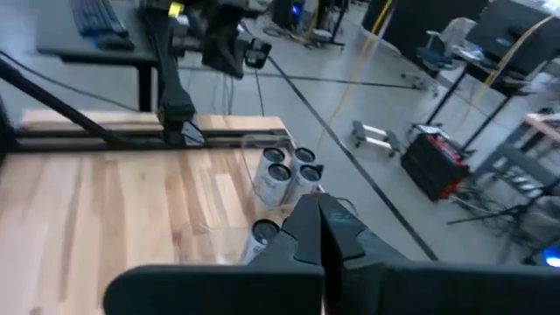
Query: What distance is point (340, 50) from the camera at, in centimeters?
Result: Depth: 544.9 centimeters.
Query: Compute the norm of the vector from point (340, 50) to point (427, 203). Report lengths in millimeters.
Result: Approximately 3881 millimeters.
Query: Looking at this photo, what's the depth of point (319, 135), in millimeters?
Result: About 2879 millimeters.
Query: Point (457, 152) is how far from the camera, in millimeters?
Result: Somewhere near 2595 millimeters.
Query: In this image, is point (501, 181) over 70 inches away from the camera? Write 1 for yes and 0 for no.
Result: 1
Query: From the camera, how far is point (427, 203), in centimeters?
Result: 248.2 centimeters, roughly.
